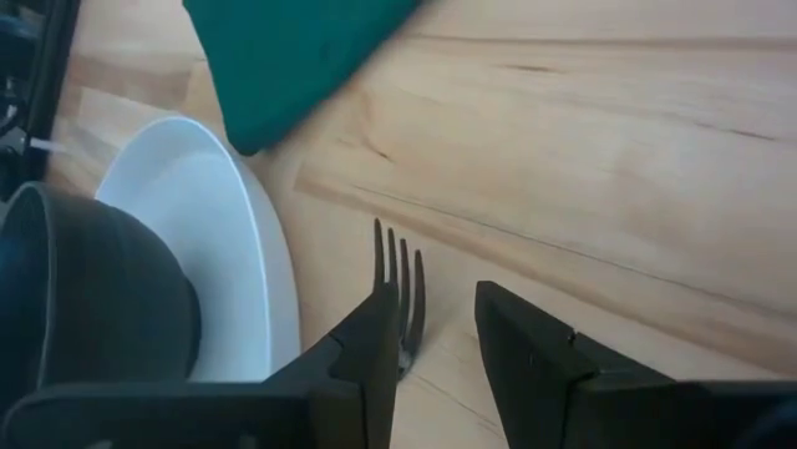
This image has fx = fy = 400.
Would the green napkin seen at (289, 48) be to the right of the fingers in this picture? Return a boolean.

false

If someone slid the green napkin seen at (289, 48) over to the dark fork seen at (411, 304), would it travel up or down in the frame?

down

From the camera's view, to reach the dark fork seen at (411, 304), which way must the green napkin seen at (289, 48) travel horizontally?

right

